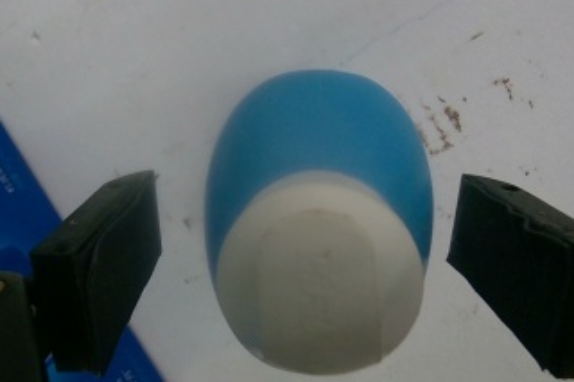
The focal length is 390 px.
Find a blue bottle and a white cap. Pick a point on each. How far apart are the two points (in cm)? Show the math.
Blue bottle: at (320, 196), depth ≈ 5.8 cm
White cap: at (320, 282), depth ≈ 5.7 cm
Gap across the image ≈ 1.3 cm
Depth gap = 5.8 − 5.7 = 0.1 cm
Total distance = √(gap across the image² + depth gap²) = √(1.3² + 0.1²) = 1.3 cm
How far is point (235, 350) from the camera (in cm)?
27.7
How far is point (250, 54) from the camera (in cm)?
23.9
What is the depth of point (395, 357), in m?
0.265
